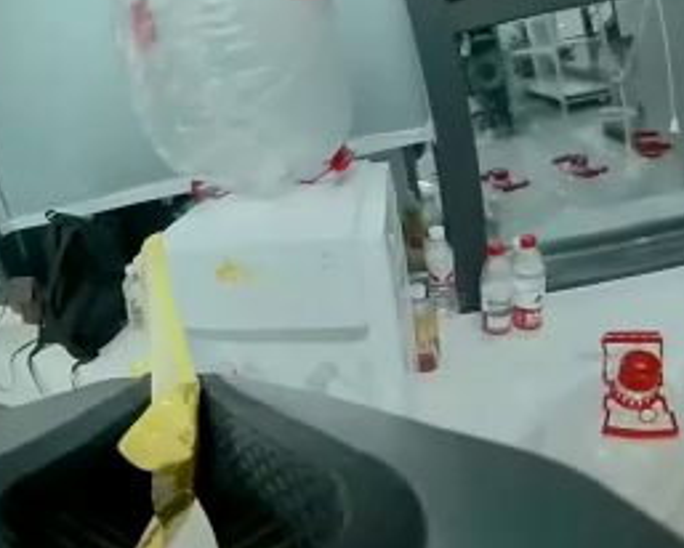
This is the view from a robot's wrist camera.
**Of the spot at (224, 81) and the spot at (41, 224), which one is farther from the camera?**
Between the spot at (41, 224) and the spot at (224, 81), the object deeper in the scene is the spot at (41, 224).

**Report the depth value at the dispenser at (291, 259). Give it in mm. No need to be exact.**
Seen from the camera, the dispenser at (291, 259) lies at a depth of 438 millimeters.

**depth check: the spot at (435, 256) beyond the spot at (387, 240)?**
Yes

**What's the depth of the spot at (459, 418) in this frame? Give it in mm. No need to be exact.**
From the viewpoint of this photo, the spot at (459, 418) is 852 millimeters away.

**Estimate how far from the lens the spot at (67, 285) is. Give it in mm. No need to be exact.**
In this image, the depth of the spot at (67, 285) is roughly 1130 millimeters.

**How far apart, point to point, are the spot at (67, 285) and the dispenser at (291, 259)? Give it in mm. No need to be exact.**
The spot at (67, 285) and the dispenser at (291, 259) are 1081 millimeters apart.

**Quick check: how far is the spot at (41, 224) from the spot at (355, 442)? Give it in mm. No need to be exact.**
Measured point to point, the spot at (41, 224) and the spot at (355, 442) are 1775 millimeters apart.

